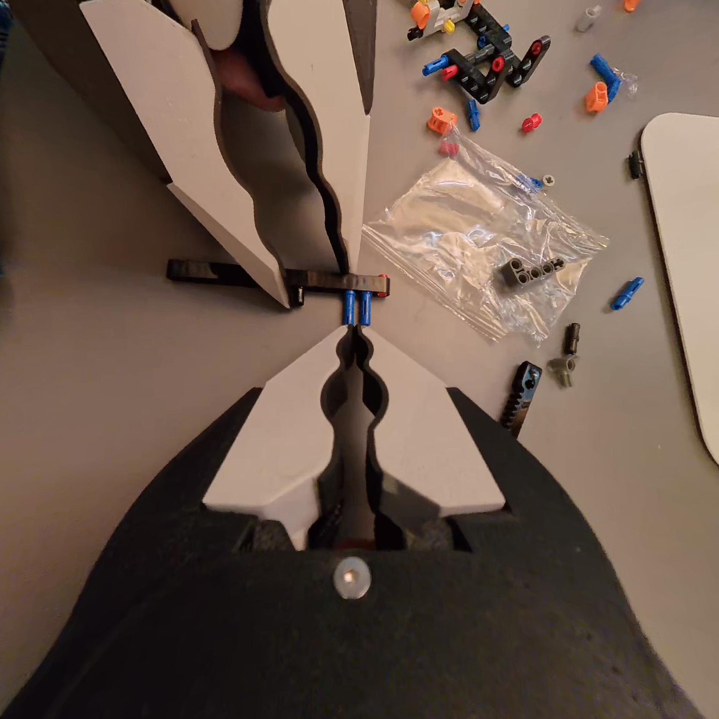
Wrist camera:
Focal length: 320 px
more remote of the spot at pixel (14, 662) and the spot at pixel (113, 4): the spot at pixel (14, 662)
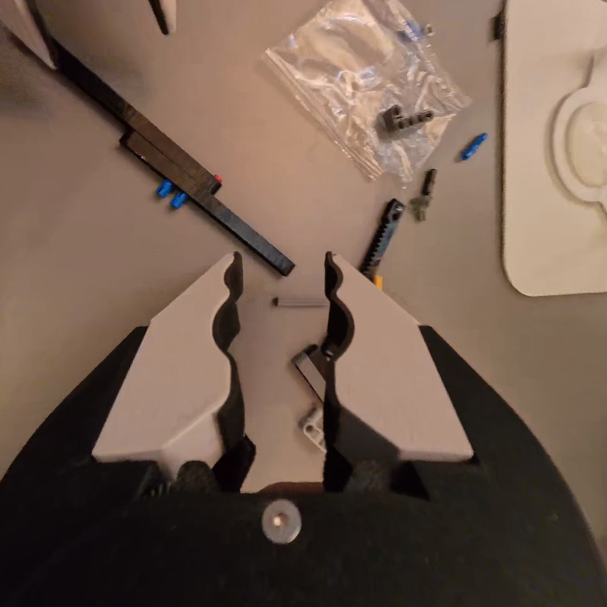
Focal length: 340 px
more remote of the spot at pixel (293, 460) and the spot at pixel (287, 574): the spot at pixel (293, 460)
